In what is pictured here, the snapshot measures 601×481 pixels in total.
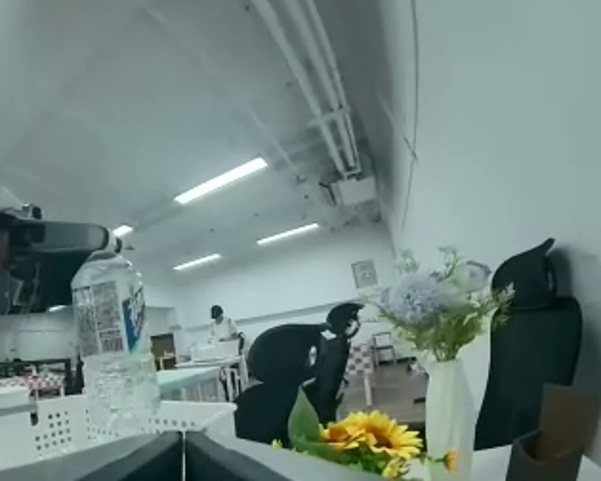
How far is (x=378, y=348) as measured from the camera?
5955mm

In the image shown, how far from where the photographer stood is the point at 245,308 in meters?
5.99

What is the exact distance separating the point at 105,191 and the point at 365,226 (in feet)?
16.67

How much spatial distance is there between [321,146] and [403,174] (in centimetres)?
163.2

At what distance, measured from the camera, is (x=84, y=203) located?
3941mm

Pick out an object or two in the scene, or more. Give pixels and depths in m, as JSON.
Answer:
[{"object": "white basket", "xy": [21, 424], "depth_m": 0.241}]

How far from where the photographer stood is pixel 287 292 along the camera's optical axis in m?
6.08

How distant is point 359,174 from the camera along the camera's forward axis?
4.28 metres

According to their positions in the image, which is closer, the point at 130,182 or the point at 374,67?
the point at 374,67

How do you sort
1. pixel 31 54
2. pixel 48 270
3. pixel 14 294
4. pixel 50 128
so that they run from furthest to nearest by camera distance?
1. pixel 50 128
2. pixel 31 54
3. pixel 48 270
4. pixel 14 294

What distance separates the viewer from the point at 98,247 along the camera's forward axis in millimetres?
227

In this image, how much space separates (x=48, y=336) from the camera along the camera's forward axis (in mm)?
3431

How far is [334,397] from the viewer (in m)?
1.55

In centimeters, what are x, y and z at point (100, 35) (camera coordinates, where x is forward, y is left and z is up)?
(191.4, 153.5, 192.5)

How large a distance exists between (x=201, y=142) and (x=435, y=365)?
3914 mm

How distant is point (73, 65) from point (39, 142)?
1249 millimetres

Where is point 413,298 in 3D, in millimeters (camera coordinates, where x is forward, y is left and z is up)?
(360, -137, -65)

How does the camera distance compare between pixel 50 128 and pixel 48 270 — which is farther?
pixel 50 128
